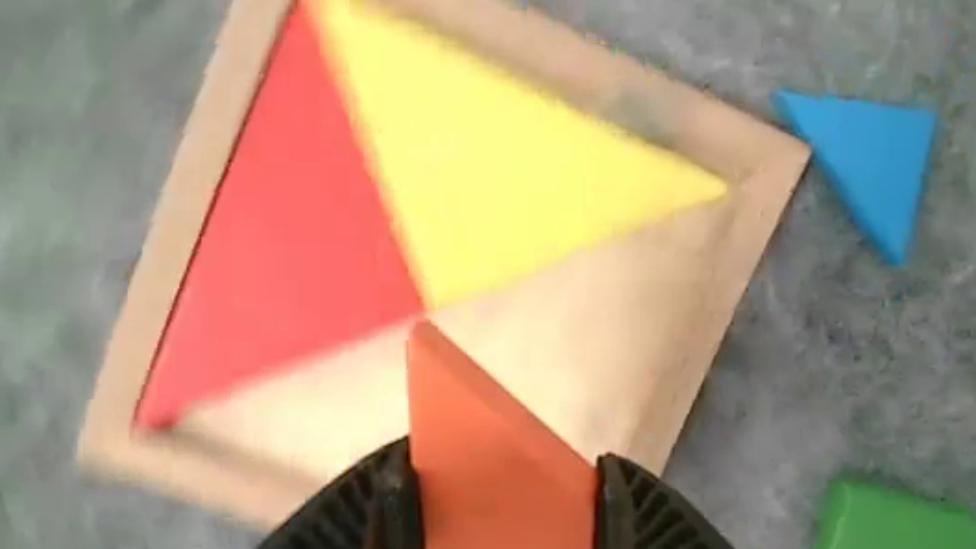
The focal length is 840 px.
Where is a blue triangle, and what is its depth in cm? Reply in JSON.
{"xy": [869, 145], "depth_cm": 18.4}
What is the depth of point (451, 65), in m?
0.18
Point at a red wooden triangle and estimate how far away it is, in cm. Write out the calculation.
Pixel: (298, 270)
Endpoints: (211, 212), (416, 293)
Span in the image = sqrt((416 - 211)**2 + (293 - 212)**2) = 220 px
Actual span ~ 4.9 cm
Depth = focal length * actual span / span in the image = 840 * 4.9 / 220 = 18.7 cm
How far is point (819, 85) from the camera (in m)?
0.19
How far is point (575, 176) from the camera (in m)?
0.18
